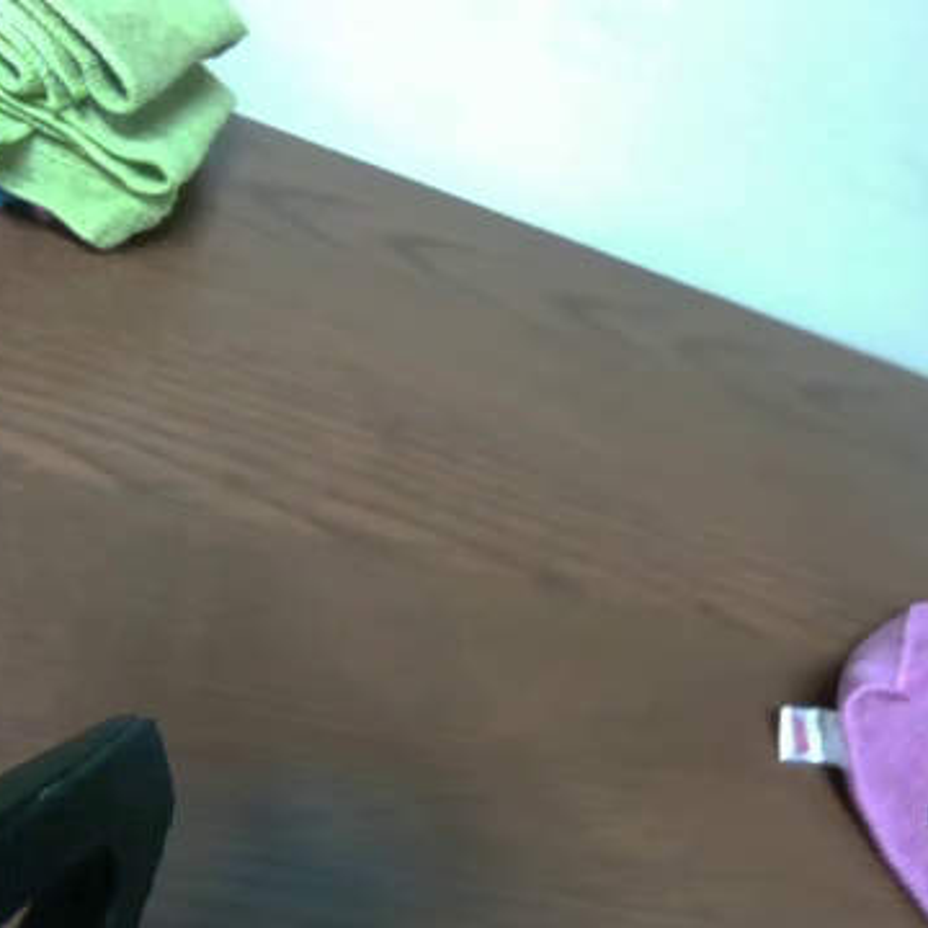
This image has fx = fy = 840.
forward distance from fingertips along the approach axis to the green cloth at column 88, row 117 - 31.2 centimetres
end effector lateral offset to the green cloth at column 88, row 117 - 19.5 centimetres to the left
Tool tip up/down in camera frame to the green cloth at column 88, row 117 - up
